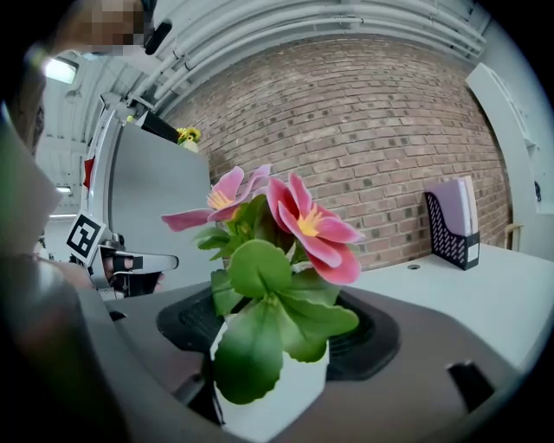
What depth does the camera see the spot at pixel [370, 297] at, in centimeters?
6.4

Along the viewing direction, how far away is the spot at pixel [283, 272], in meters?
0.076

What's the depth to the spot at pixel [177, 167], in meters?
0.484

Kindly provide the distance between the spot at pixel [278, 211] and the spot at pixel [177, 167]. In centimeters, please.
64.7

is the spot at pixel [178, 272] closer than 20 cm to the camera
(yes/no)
no

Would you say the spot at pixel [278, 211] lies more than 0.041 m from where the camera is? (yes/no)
yes

